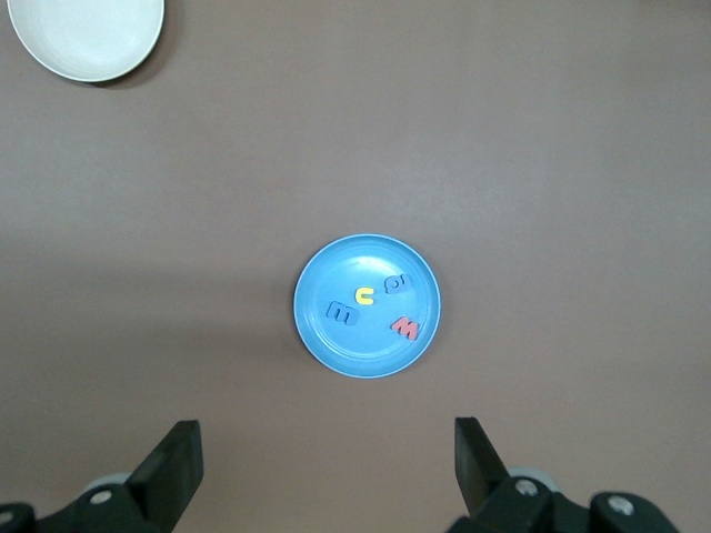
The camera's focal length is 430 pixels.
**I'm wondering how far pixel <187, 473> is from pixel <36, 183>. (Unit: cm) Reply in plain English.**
62.8 centimetres or so.

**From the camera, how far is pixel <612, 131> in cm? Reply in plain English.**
Approximately 58.5 centimetres.

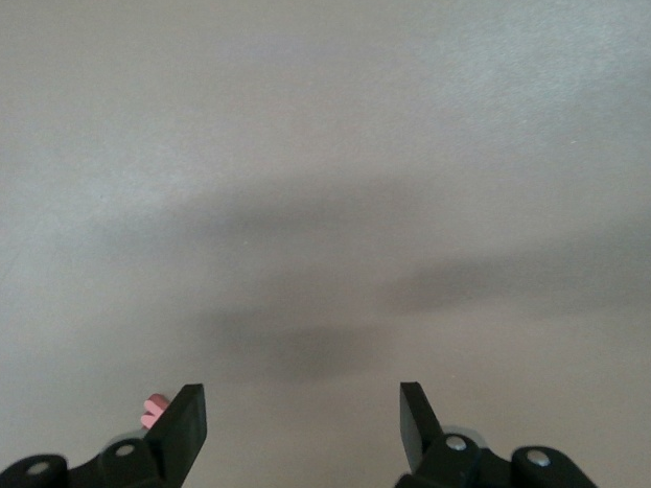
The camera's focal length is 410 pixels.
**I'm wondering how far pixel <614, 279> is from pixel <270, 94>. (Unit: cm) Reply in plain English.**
21.9 centimetres or so.

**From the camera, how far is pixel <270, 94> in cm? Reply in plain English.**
Approximately 22.9 centimetres.

